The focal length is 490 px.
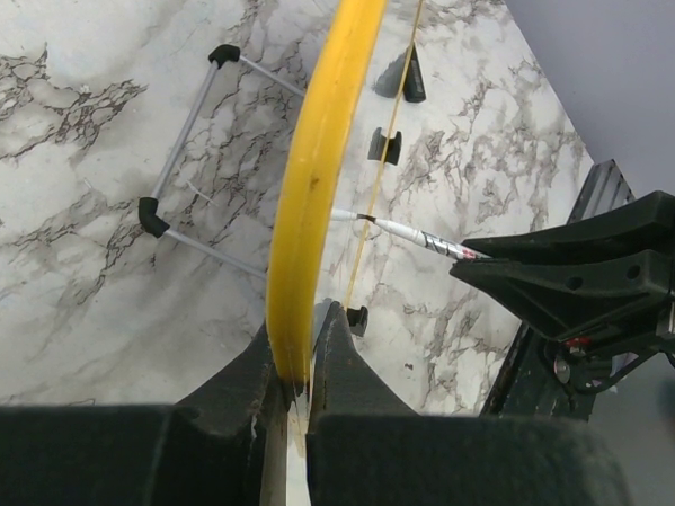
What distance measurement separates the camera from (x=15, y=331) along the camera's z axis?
0.237m

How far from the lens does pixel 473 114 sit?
21.87 inches

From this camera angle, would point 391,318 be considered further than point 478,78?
No

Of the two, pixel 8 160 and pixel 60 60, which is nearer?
pixel 8 160

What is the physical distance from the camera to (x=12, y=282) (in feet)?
0.790

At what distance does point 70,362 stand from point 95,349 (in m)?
0.013

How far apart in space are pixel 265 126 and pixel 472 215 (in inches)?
9.74

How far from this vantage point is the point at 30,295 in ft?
0.803

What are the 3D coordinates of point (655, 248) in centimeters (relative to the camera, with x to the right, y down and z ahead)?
(16.6, -0.2, 25.6)

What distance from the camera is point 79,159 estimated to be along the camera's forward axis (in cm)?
27.5

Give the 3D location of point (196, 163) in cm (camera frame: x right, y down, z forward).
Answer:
(-9.3, -5.9, 32.1)

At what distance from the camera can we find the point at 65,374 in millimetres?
246

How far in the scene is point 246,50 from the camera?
0.369 meters

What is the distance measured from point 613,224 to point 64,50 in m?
0.329

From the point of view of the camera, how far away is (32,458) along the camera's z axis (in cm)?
3.1

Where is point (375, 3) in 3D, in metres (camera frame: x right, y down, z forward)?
(0.006, -0.038, 0.076)

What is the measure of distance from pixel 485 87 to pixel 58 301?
0.517m

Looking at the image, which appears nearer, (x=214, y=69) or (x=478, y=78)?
(x=214, y=69)

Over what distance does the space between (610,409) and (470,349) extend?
265 millimetres

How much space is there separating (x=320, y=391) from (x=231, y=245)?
24.8 cm

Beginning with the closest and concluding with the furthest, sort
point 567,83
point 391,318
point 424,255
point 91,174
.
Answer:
point 91,174, point 391,318, point 424,255, point 567,83

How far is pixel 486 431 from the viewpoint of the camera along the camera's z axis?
33mm

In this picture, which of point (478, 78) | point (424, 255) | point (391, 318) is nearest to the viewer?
point (391, 318)
